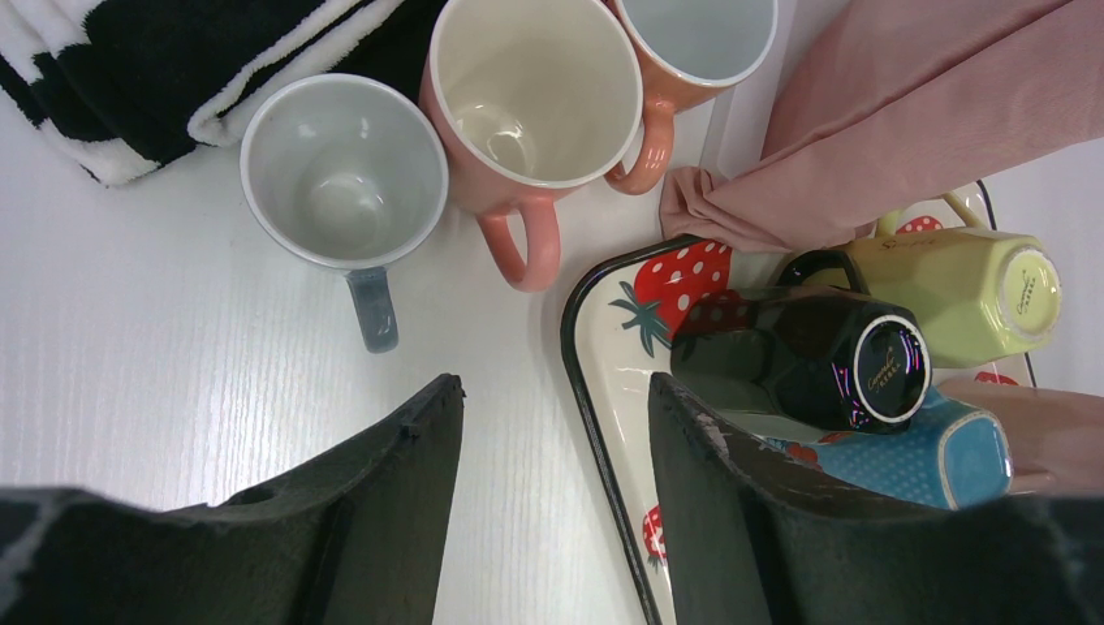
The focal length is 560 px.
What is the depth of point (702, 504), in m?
0.091
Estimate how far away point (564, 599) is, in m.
0.304
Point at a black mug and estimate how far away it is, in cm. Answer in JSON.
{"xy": [806, 352], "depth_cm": 24.5}
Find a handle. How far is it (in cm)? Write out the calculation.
Pixel: (634, 182)
Edge pixels: (625, 193), (672, 105)
Span in pixels = √((672 − 625)² + (193 − 105)²) = 100 px
Real span ≈ 4.3 cm
Distance = focal length × real span / span in pixels = 560 × 4.3 / 100 = 24.1 cm
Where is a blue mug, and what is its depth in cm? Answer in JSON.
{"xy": [936, 465], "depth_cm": 26.2}
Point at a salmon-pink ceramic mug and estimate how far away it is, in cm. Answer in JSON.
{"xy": [530, 81], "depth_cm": 26.6}
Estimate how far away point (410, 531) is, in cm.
9.5
